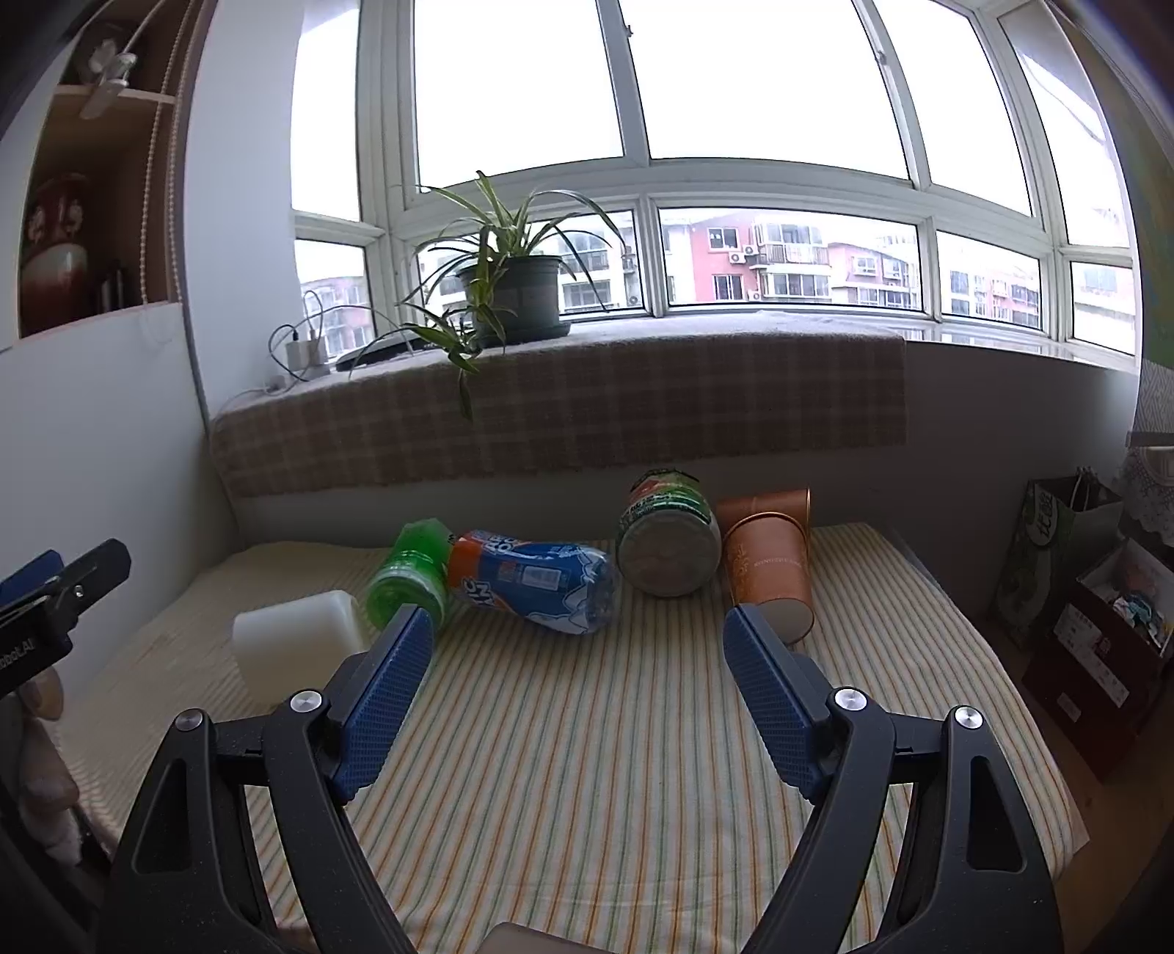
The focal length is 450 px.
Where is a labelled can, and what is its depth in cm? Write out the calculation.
Location: (668, 540)
Edge pixels: (617, 533), (720, 533)
Apparent size = 720 - 617 = 103 px
Actual size ≈ 7.8 cm
Distance from the camera = focal length · actual size / apparent size = 450 · 7.8 / 103 = 34.1 cm
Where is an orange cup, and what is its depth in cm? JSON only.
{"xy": [771, 566], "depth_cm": 28.1}
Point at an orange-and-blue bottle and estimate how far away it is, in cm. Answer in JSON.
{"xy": [533, 580], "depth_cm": 31.0}
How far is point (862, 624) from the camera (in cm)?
27.9
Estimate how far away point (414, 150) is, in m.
0.943
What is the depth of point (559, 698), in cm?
26.8
